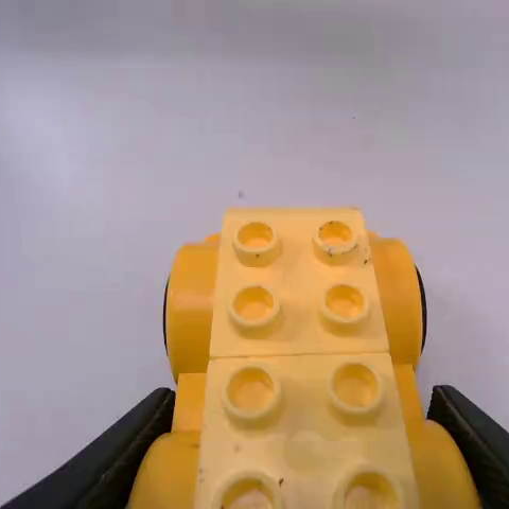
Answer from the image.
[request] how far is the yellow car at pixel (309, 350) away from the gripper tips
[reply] approx 30 millimeters
